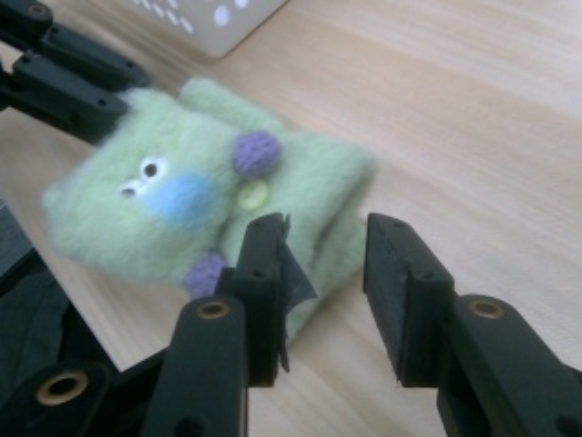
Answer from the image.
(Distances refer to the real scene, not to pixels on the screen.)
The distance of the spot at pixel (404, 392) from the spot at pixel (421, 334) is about 6.5 centimeters.
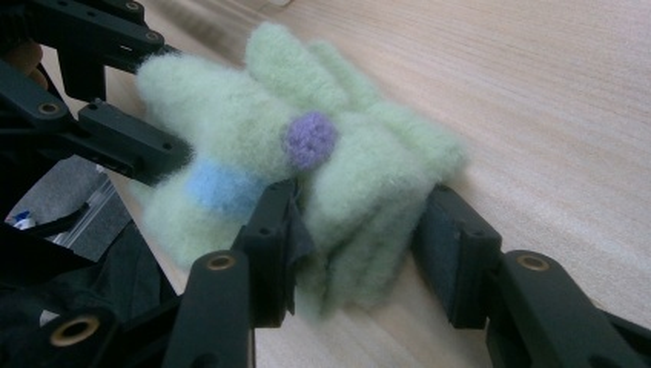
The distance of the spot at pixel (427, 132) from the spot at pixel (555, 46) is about 6.4 centimeters.
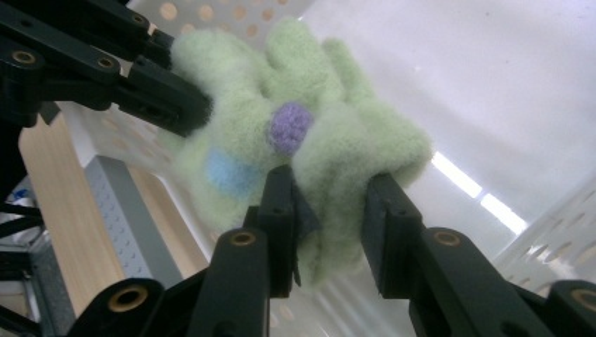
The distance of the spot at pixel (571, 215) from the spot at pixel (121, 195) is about 18.9 centimeters.
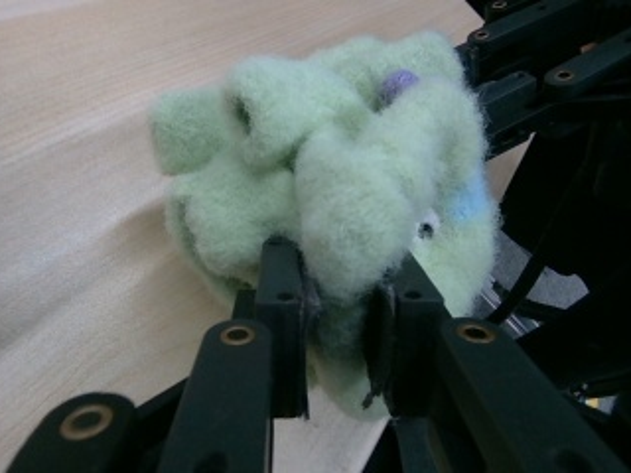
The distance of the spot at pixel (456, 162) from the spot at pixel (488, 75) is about 9.0 centimeters.
